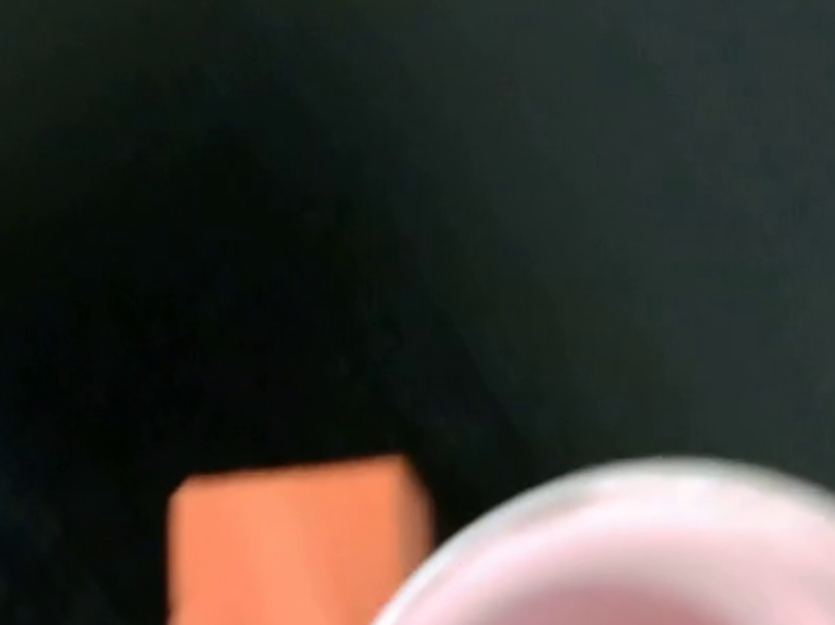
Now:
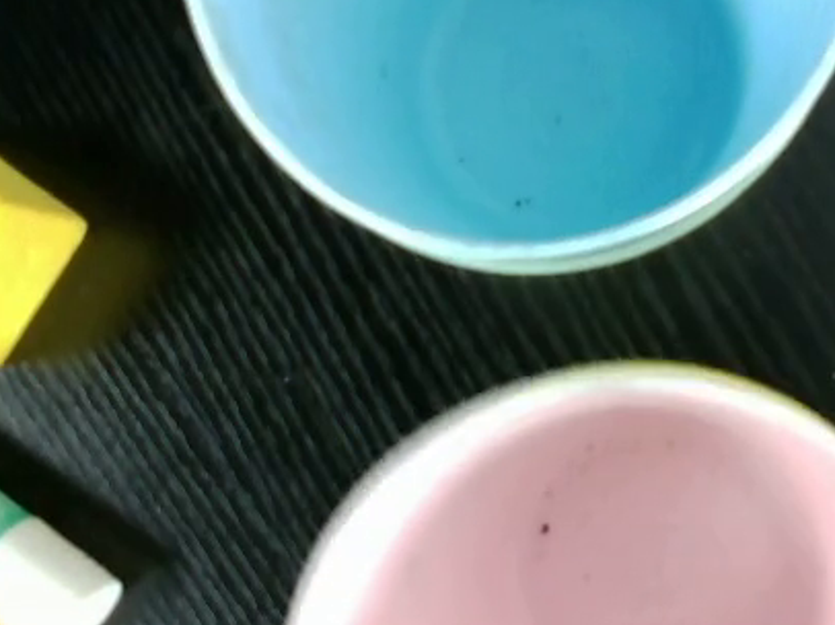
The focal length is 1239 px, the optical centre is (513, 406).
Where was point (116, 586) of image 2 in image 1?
out of view
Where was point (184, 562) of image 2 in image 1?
out of view
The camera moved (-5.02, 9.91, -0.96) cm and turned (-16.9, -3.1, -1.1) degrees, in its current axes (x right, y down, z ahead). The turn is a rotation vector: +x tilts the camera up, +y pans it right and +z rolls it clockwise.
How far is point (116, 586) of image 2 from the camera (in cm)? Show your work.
Match in image 1: out of view, so can't triangulate
Depth by eye ≈ 24.0 cm
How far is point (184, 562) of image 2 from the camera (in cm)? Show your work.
Match in image 1: out of view, so can't triangulate
Depth by eye ≈ 23.9 cm
